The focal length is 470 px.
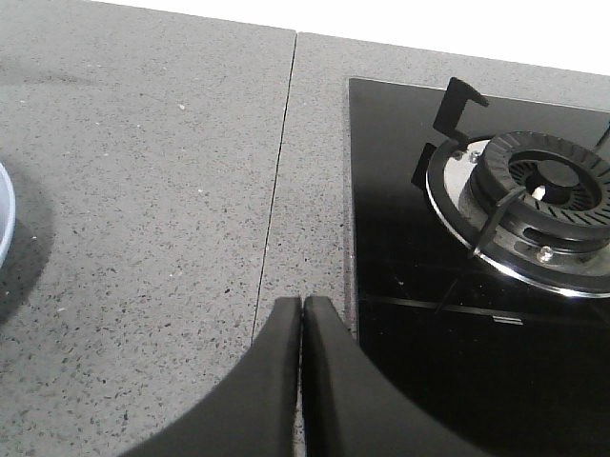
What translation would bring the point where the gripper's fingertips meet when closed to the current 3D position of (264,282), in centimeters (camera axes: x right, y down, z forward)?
(-2.3, 1.3, 16.8)

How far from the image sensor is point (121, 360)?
243mm

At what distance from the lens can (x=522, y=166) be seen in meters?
0.35

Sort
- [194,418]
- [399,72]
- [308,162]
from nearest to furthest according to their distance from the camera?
[194,418] → [308,162] → [399,72]

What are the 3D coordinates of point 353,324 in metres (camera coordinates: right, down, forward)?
(0.030, 0.066, 0.274)

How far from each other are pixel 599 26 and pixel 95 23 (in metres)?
0.54

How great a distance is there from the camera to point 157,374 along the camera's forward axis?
0.24 metres

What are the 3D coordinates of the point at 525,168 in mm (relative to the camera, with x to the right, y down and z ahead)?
(166, -31, 354)

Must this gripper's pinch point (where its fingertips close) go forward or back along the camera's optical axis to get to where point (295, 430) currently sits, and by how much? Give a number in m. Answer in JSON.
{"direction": "forward", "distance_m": 0.107}

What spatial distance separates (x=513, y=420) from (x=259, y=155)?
0.25 metres

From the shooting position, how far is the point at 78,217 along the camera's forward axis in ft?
1.00

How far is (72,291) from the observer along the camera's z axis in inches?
10.54

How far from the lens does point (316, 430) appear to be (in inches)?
3.27

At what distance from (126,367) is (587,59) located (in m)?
0.57

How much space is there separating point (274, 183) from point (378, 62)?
0.24m

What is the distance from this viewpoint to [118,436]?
0.713 ft

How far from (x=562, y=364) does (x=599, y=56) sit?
0.43 m

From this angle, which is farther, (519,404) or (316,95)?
(316,95)

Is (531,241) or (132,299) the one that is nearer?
(132,299)

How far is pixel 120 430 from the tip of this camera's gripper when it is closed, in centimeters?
14.7

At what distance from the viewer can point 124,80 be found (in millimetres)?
432

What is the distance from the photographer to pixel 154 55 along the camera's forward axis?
469 mm

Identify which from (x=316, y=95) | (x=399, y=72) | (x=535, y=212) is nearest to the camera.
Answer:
(x=535, y=212)

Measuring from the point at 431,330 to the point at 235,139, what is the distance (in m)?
0.21

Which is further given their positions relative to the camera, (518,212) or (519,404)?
(518,212)

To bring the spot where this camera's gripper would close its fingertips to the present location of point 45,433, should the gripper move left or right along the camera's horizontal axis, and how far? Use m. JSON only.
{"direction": "left", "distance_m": 0.114}

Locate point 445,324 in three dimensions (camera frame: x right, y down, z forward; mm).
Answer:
(83, 66, 275)
